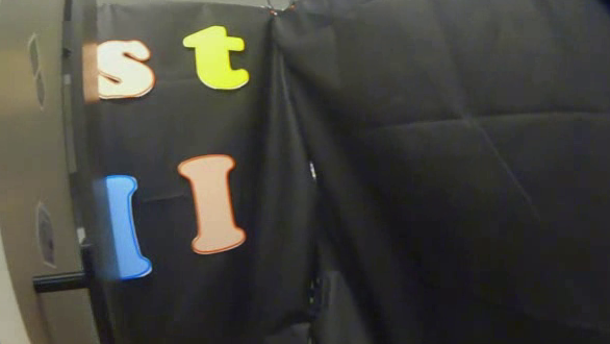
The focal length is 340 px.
**What's the depth to the spot at pixel (x=408, y=52)?
A: 55.1 inches B: 13.7 inches C: 110.5 inches D: 27.4 inches**
D: 27.4 inches

**Determine whether the spot at pixel (x=180, y=108) is positioned at a distance of less than 24 inches from the camera.
A: Yes B: No**
B: No

**Give me the range from the camera to the spot at pixel (x=258, y=295).
A: 76.8 inches B: 36.5 inches**
B: 36.5 inches

**Which object has the greater depth, the spot at pixel (x=318, y=247) or the spot at pixel (x=410, y=304)?
A: the spot at pixel (x=410, y=304) B: the spot at pixel (x=318, y=247)**
B: the spot at pixel (x=318, y=247)

